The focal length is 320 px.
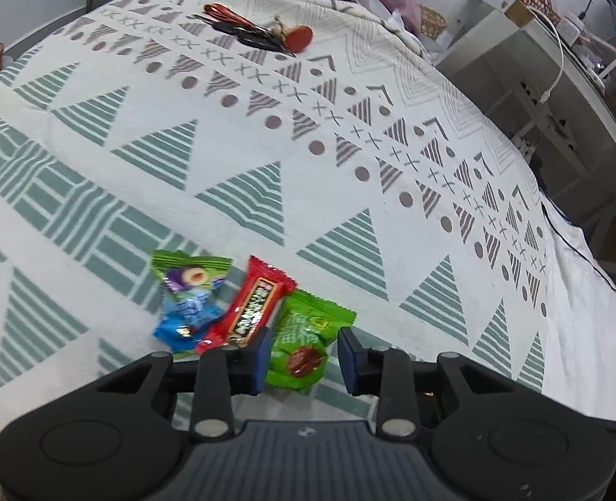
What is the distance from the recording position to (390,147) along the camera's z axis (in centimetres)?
31.7

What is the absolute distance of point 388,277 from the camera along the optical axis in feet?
0.772

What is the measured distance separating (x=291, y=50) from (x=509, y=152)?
0.384m

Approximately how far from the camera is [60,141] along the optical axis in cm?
19.0

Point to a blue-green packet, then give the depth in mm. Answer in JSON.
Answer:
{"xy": [189, 298], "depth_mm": 157}

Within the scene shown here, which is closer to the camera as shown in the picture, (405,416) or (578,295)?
(405,416)

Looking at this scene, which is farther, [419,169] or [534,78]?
[534,78]

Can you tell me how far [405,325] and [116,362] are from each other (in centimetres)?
19.3

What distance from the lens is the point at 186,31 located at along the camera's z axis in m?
0.297

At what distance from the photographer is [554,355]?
300mm

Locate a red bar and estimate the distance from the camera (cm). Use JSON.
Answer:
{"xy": [251, 306], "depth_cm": 17.6}

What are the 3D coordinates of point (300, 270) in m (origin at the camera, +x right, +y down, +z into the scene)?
(-0.005, 0.013, 0.215)

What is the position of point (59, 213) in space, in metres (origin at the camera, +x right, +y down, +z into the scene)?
(-0.171, -0.027, 0.170)

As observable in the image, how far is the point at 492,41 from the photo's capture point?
15.12 inches

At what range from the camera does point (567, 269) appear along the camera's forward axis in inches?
15.91

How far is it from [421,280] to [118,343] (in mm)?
222

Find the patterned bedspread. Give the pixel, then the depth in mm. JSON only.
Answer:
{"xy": [352, 152], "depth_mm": 291}

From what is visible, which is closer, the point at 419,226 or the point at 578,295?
the point at 419,226

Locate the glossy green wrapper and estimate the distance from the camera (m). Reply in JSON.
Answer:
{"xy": [305, 336], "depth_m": 0.172}

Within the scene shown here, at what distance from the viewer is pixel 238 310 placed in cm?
17.4

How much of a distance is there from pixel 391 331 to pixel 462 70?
55.8cm
